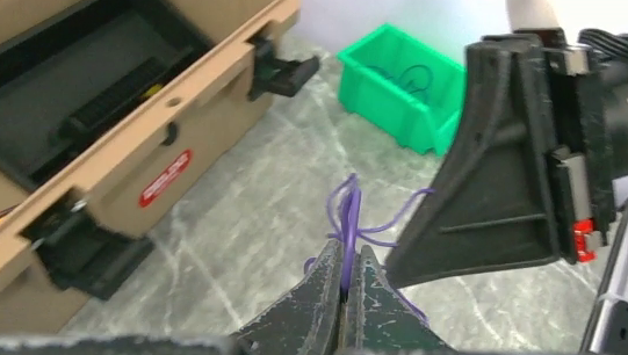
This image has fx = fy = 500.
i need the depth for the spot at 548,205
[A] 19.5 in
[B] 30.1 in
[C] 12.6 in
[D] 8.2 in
D
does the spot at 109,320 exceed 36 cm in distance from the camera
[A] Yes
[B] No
A
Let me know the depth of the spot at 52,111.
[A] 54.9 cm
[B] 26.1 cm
A
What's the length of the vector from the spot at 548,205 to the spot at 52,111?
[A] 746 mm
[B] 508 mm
B
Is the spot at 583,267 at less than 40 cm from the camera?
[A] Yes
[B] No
B
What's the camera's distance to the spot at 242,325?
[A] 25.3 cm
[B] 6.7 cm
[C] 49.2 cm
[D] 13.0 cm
C
